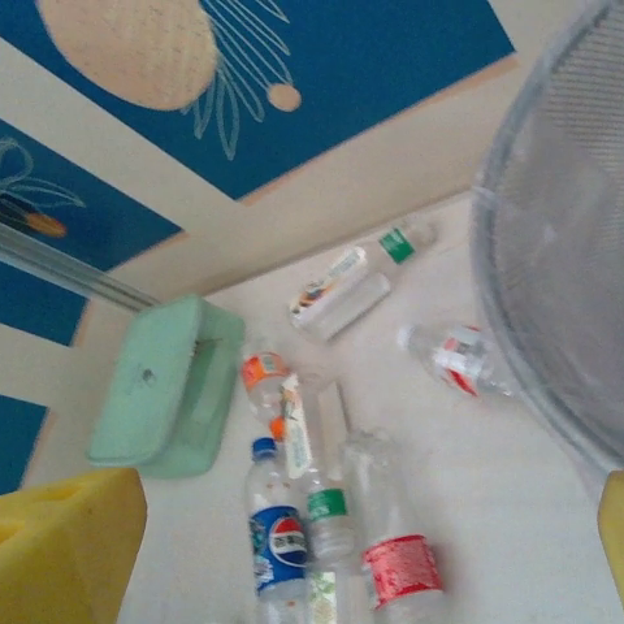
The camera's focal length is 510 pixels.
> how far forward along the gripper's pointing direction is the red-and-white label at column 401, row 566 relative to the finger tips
0.210 m.
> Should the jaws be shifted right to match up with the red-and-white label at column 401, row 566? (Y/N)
Y.
